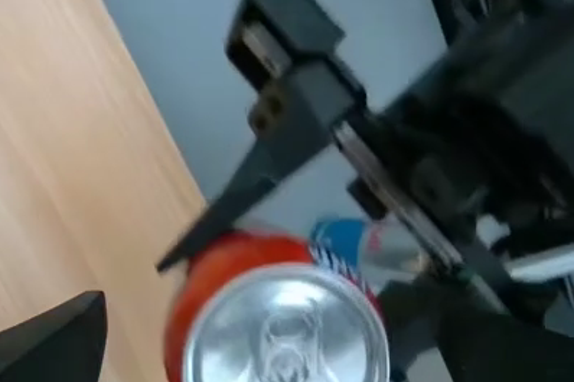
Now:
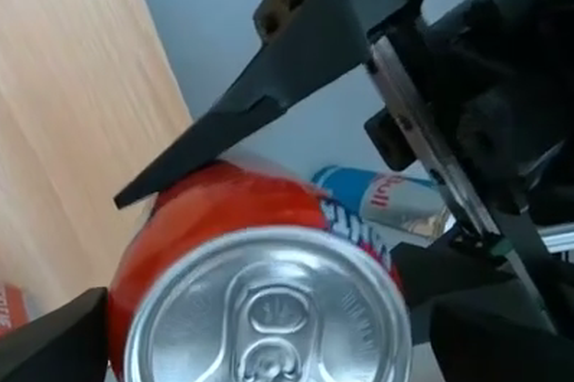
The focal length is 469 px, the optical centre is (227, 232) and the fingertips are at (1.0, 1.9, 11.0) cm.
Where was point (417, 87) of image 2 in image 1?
[377, 156]
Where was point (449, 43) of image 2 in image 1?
[393, 124]
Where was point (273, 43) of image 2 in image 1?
[264, 140]
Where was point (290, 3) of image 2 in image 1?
[272, 110]
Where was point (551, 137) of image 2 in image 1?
[475, 185]
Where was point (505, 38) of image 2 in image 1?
[430, 118]
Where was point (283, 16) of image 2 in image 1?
[269, 119]
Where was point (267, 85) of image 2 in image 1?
[262, 169]
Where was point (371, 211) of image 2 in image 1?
[368, 254]
